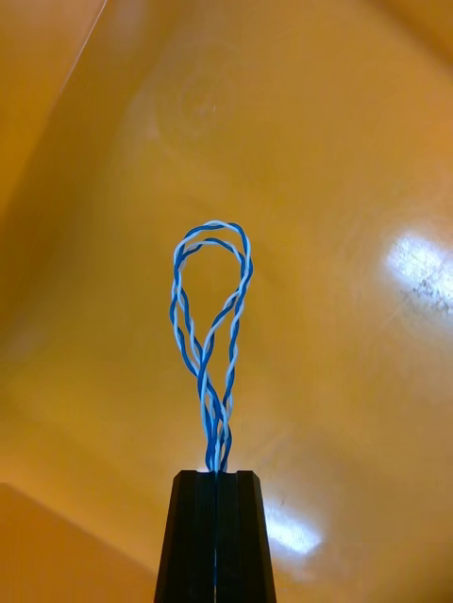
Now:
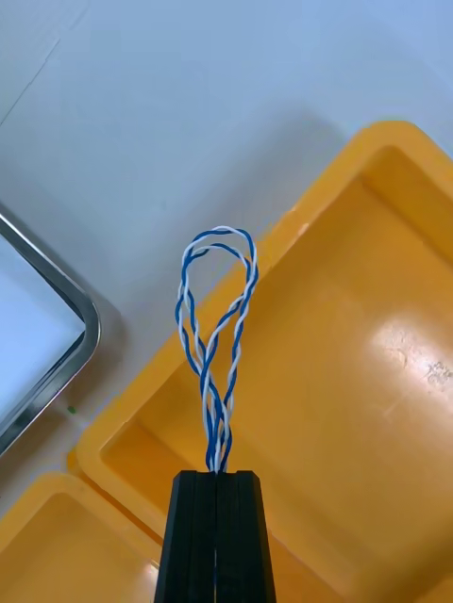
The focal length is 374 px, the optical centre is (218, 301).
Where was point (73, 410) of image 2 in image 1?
out of view
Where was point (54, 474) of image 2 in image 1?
out of view
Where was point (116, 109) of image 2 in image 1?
out of view
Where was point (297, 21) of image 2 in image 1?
out of view
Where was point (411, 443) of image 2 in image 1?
[374, 440]
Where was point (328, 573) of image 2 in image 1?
out of view
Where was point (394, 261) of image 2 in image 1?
[302, 70]
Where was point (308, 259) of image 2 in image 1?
[117, 94]
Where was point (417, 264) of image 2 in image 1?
[357, 68]
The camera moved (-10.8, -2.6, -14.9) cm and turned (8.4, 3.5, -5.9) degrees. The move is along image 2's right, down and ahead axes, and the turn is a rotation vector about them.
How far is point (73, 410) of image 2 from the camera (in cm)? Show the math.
In image 1: out of view, so can't triangulate
Depth ≈ 32.1 cm
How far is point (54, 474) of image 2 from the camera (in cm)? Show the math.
In image 1: out of view, so can't triangulate
Depth ≈ 25.6 cm
